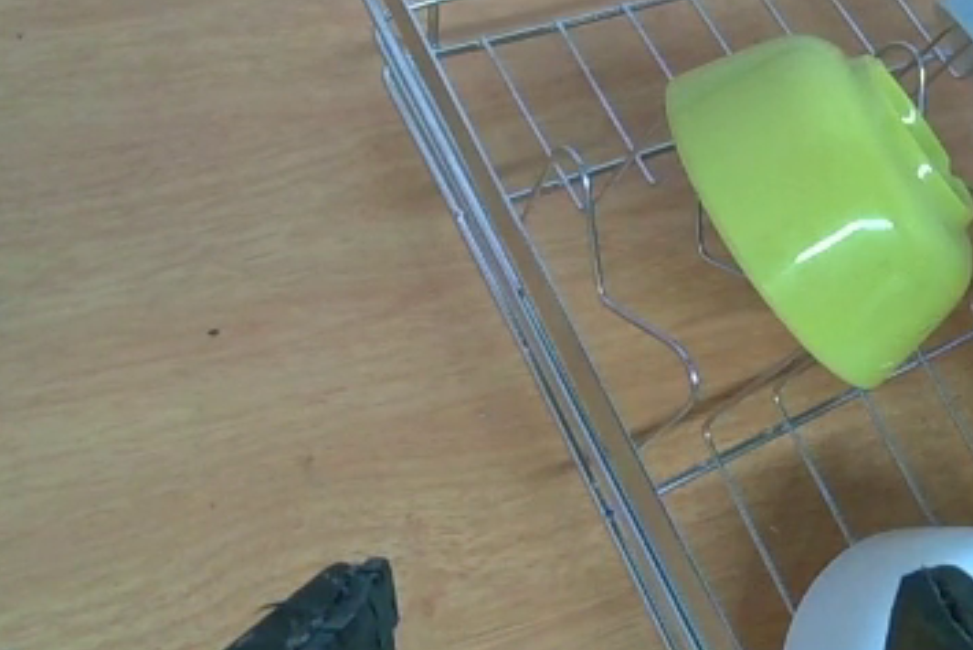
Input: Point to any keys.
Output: Not found
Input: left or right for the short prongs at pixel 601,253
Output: Left
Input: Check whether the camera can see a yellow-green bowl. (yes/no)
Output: Yes
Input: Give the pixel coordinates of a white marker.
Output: Not found
